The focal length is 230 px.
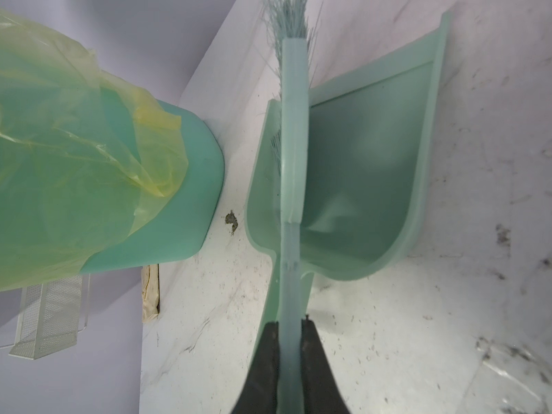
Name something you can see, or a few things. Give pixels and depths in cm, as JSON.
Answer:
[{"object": "dustpan", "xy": [361, 171], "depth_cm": 14.1}]

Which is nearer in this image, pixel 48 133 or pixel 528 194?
pixel 528 194

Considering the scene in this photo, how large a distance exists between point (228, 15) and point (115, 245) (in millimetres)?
317

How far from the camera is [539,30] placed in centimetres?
8.4

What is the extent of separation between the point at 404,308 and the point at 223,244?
217mm

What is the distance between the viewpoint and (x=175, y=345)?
41.8 centimetres

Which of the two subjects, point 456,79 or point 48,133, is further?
point 48,133

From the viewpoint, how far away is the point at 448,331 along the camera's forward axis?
0.105 metres

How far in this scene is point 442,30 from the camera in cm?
10.9

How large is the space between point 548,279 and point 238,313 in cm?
23.7

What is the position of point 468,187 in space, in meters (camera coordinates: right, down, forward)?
(0.087, -0.008, 0.101)

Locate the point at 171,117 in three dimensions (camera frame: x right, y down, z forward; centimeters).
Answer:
(-11.0, -8.9, 25.0)

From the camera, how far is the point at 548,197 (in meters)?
0.081

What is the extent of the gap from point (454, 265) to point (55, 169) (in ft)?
0.868

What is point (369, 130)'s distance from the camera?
0.451ft

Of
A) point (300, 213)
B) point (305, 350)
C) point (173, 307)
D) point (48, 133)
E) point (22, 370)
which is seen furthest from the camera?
point (22, 370)

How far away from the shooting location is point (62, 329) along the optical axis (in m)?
0.496

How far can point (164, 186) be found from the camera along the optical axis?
0.238 m
